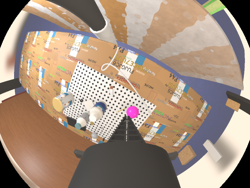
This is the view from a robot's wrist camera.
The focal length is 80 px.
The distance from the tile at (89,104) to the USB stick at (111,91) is 14 cm.
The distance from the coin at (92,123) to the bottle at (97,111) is 18 cm.
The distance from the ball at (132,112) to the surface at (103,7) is 59 cm.
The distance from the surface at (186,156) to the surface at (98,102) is 225 cm.
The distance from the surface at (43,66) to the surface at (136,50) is 96 cm.
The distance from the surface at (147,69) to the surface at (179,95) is 22 cm.
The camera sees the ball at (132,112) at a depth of 34 cm.
